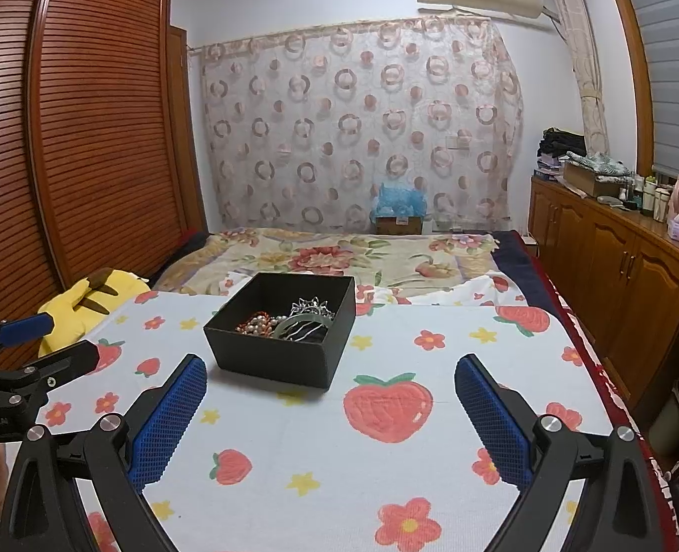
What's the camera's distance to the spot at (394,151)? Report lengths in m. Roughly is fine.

1.9 m

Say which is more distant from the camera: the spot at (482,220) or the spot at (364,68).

the spot at (482,220)

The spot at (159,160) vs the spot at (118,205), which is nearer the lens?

the spot at (118,205)

